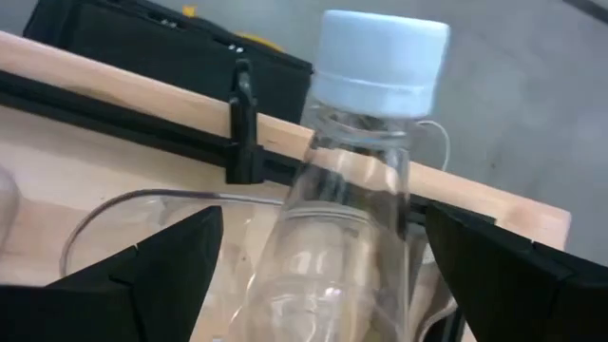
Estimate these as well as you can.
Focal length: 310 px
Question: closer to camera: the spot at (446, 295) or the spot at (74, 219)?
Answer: The spot at (74, 219).

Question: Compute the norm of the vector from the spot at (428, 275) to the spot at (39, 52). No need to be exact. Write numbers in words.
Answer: Twelve inches.

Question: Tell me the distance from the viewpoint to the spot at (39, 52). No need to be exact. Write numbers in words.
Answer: Seven inches.

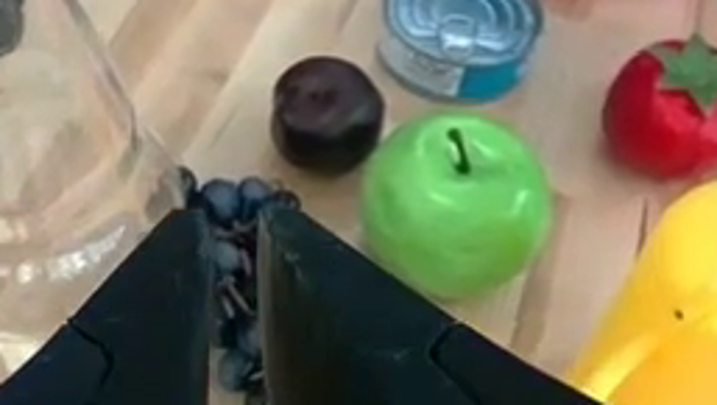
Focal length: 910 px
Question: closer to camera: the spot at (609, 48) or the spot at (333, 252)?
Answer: The spot at (333, 252).

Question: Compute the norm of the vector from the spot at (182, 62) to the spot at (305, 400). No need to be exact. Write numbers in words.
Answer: Seventeen inches.

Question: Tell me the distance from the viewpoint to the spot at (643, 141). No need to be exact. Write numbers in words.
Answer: Eighteen inches.

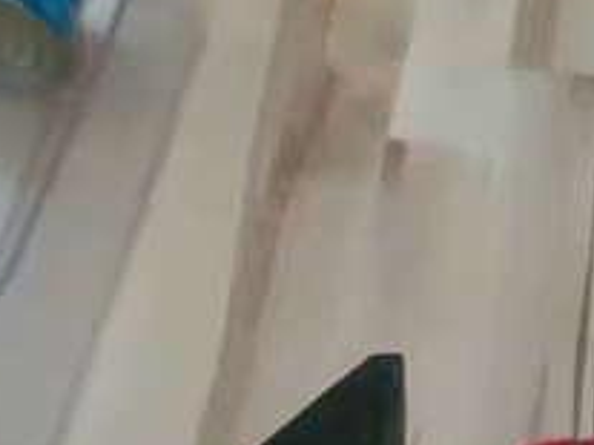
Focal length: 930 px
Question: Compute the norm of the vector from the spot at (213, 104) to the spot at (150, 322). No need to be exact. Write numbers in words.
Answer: Four inches.

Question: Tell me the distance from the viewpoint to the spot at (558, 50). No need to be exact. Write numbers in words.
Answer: Fifteen inches.

